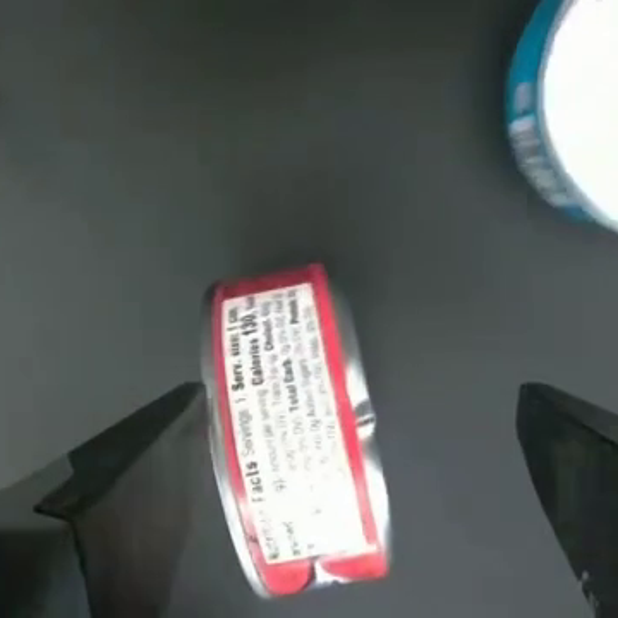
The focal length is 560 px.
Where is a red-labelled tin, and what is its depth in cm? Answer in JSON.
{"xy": [290, 438], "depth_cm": 10.7}
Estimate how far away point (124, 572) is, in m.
0.07
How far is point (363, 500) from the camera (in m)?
0.11
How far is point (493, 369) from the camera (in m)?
0.19
